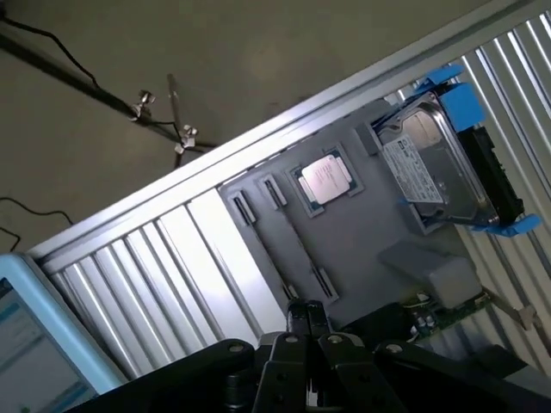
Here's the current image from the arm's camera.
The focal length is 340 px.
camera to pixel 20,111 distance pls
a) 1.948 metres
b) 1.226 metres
b
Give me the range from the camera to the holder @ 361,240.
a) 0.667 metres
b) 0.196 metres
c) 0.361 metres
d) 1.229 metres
c
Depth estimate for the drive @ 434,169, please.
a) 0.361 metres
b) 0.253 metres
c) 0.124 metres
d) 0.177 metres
b
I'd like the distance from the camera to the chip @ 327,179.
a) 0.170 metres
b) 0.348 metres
b
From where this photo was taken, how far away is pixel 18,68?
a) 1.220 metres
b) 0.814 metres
a
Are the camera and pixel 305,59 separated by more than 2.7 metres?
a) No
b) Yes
a
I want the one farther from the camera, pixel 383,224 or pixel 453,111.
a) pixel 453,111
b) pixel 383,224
b
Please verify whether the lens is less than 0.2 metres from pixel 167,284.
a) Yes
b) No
b
